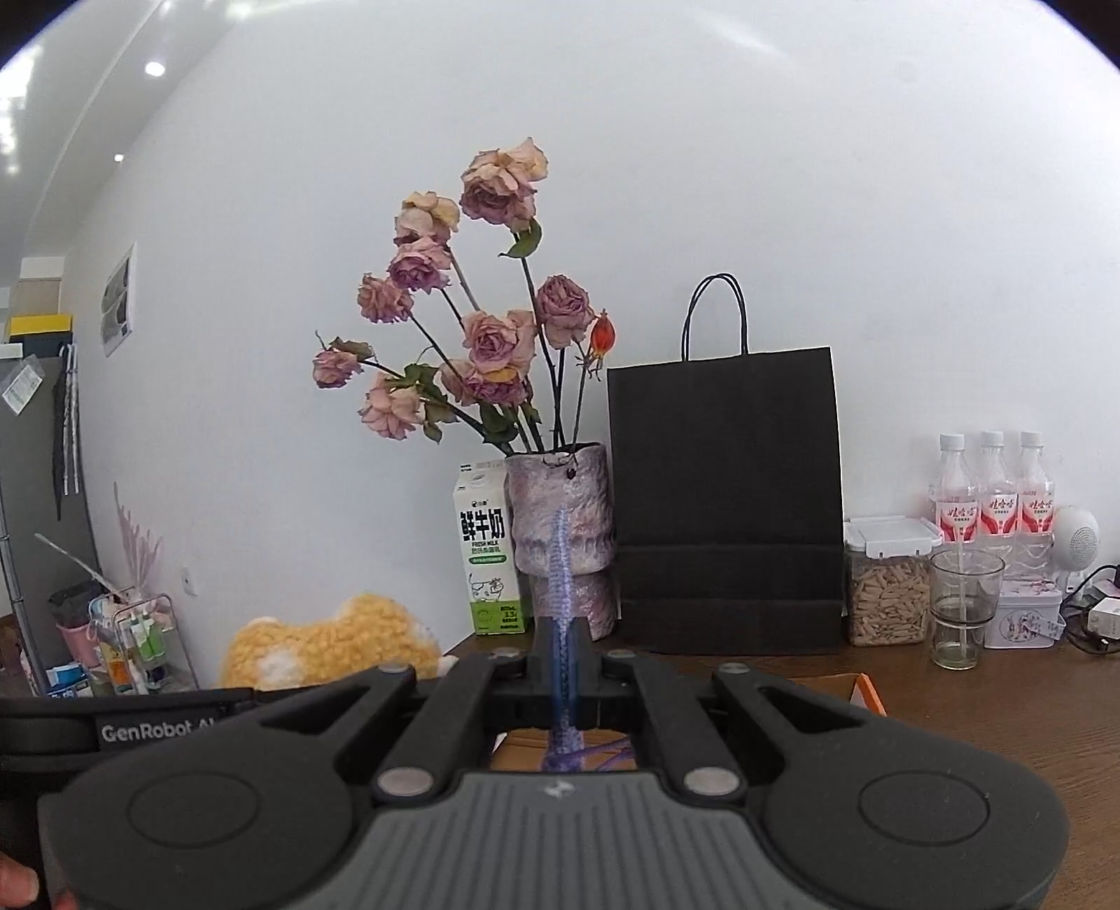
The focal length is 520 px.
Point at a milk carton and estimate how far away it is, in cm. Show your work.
Pixel: (480, 491)
Edges: (476, 464), (501, 632)
Size in the image = sqrt((501 - 476)^2 + (632 - 464)^2) = 170 px
Physical size ≈ 23.1 cm
Distance = focal length * physical size / size in the image = 520 * 23.1 / 170 = 70.7 cm
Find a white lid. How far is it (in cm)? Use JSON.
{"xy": [892, 535], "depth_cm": 48.2}
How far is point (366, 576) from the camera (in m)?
0.925
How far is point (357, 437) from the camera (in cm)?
87.1
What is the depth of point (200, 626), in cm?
129.8
